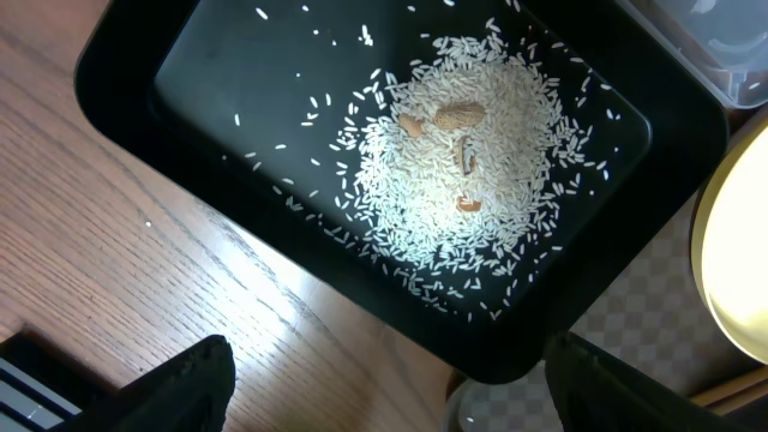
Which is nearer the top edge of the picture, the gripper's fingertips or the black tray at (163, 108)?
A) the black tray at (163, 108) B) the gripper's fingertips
A) the black tray at (163, 108)

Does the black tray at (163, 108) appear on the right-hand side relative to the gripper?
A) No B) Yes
A) No

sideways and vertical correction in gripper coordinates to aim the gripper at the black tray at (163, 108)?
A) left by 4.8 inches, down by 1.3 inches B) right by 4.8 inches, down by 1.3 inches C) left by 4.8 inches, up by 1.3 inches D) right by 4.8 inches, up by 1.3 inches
C) left by 4.8 inches, up by 1.3 inches

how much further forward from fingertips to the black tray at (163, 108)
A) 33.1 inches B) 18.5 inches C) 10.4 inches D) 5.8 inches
D) 5.8 inches

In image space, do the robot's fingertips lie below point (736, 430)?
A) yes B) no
B) no

